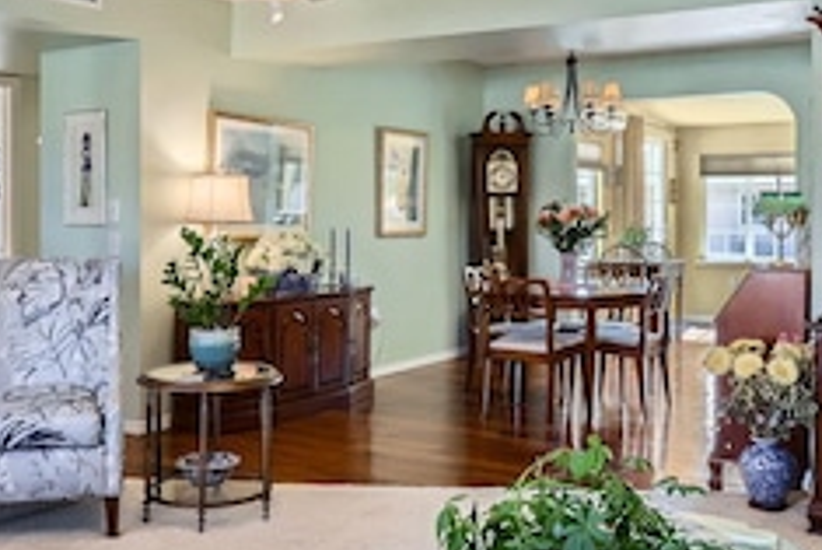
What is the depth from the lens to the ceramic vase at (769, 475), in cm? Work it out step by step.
Opposite edges: (769, 438), (769, 512)
Physical span parallel to the image plane ≈ 31.1 cm
Span in the image = 512 - 438 = 74 px
Focal length ≈ 1030 px
Distance from the camera = focal length * physical span / span in the image = 1030 * 31.1 / 74 = 432.9 cm
